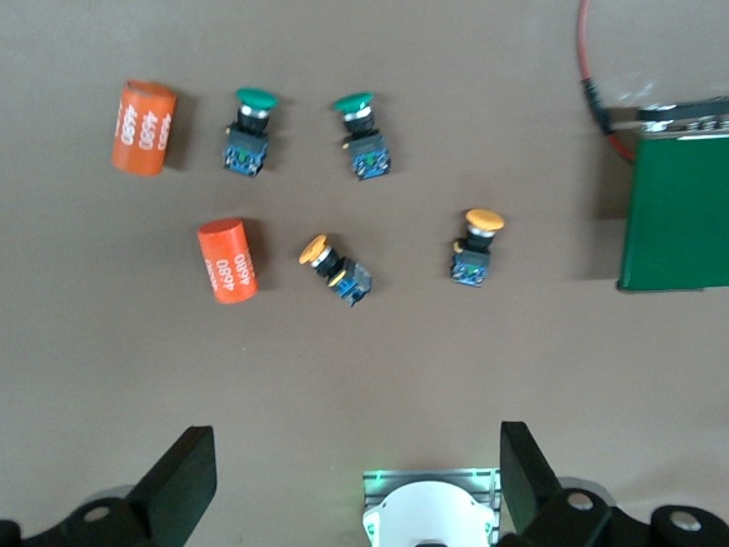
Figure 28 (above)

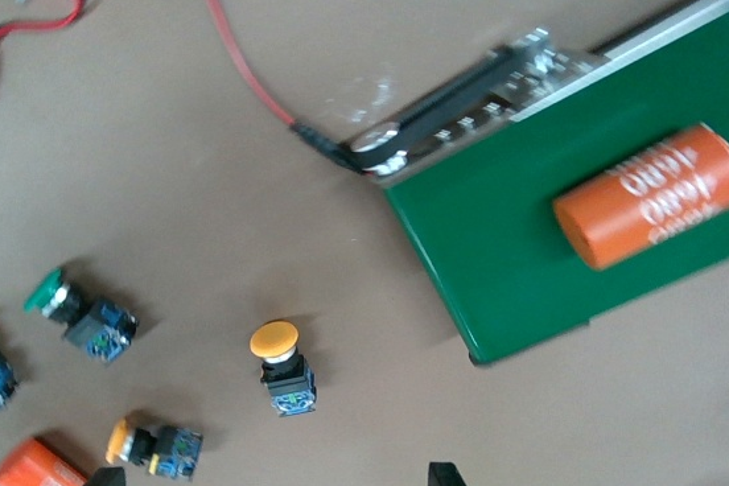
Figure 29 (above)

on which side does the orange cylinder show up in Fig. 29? right
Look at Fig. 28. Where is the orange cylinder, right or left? left
